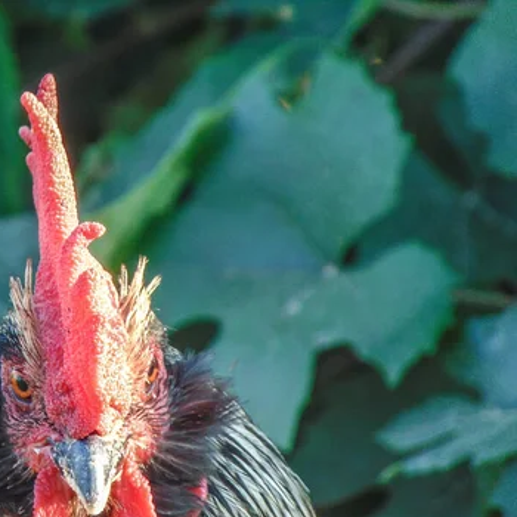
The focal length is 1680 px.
Input: Quick check: width of the grape leaf located at [299, 244]? Use a full sentence.
Output: To fit around the grape leaf located at [299, 244], the fingers should spread 0.120 m.
Input: So how far away from us is the grape leaf located at [299, 244] in this picture? Use a full sentence.
Output: The grape leaf located at [299, 244] lies at roughly 0.521 m from the camera.
